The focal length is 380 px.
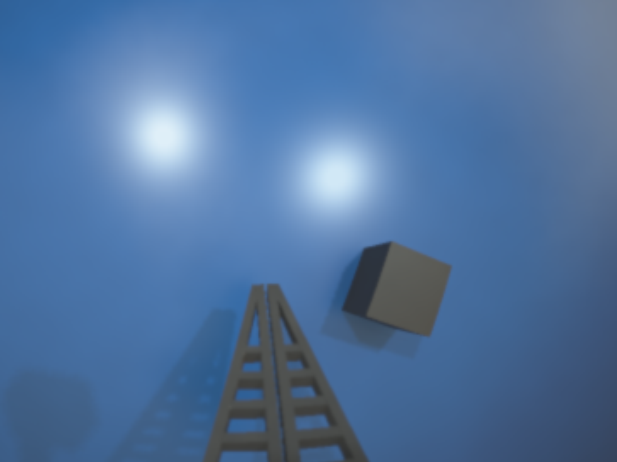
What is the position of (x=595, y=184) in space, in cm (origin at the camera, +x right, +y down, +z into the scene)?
(20.4, -2.1, 21.7)

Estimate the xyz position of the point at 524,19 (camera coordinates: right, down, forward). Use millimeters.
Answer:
(170, -144, 224)

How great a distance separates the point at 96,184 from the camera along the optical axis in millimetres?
146

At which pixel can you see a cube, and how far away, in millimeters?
(398, 287), 141 millimeters

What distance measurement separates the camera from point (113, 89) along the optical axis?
0.152 meters

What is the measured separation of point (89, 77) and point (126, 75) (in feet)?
0.064

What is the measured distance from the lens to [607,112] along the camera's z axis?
23.4 centimetres

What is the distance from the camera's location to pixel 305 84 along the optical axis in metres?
0.174

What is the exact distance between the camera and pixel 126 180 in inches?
5.88

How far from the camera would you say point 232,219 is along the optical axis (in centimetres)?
15.8

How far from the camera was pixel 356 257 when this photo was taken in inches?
6.65

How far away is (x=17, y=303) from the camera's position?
13.1 cm

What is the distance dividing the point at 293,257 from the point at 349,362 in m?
0.054
